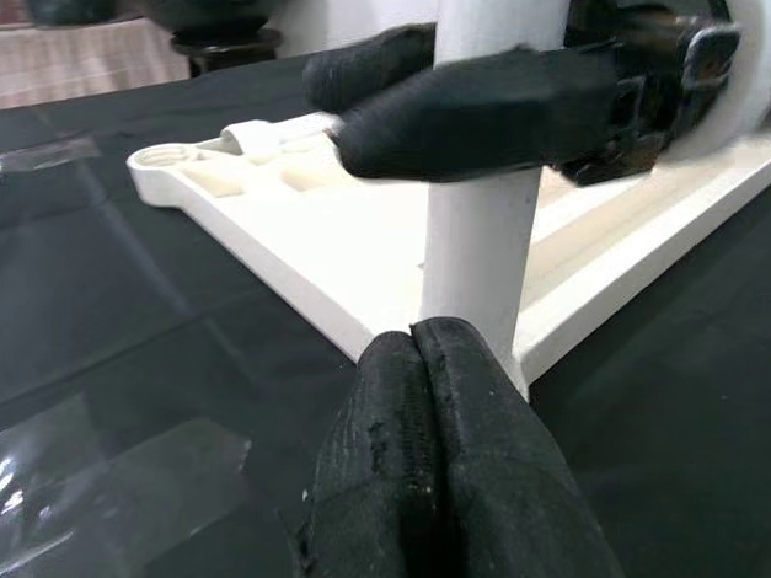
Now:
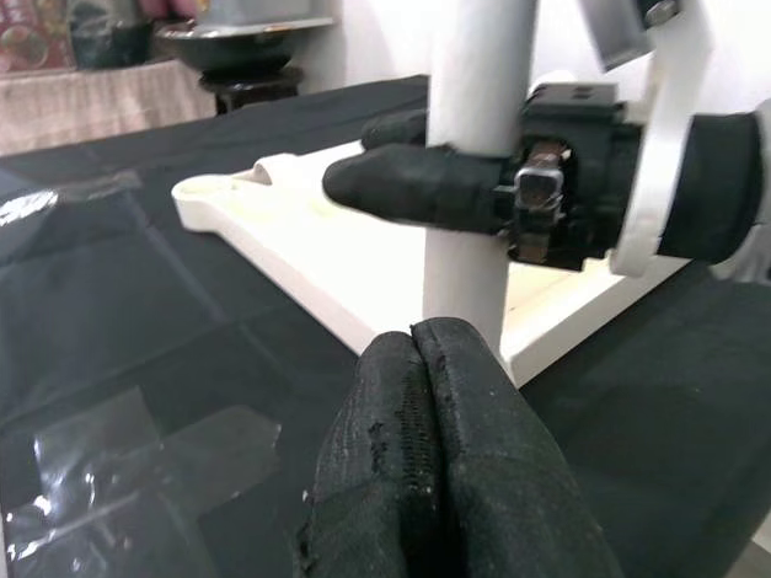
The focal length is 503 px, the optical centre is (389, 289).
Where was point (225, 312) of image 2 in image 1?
[188, 303]
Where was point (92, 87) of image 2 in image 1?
[52, 46]
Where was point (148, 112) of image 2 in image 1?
[115, 74]
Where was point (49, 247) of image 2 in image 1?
out of view
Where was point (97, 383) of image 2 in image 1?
[33, 389]
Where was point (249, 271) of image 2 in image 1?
[217, 253]
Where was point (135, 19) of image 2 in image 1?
out of view
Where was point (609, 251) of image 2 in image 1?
moved
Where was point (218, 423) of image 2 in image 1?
[175, 439]
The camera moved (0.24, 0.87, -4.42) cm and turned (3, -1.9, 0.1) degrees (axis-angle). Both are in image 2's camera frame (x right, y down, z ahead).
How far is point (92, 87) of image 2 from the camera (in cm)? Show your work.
Match in image 1: (52, 46)
Lens distortion: small
Corrected for the turn = (52, 46) rotated by (-3, 1.9, -0.1) degrees = (83, 83)
Shift in x = 83 - 92 = -9 px, too small to triangulate
Estimated depth ~ 123.3 cm
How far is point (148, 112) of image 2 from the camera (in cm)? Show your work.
Match in image 1: (115, 74)
Lens distortion: small
Corrected for the turn = (115, 74) rotated by (-3, 1.9, -0.1) degrees = (141, 108)
Shift in x = 141 - 148 = -7 px, too small to triangulate
Estimated depth ~ 132.9 cm
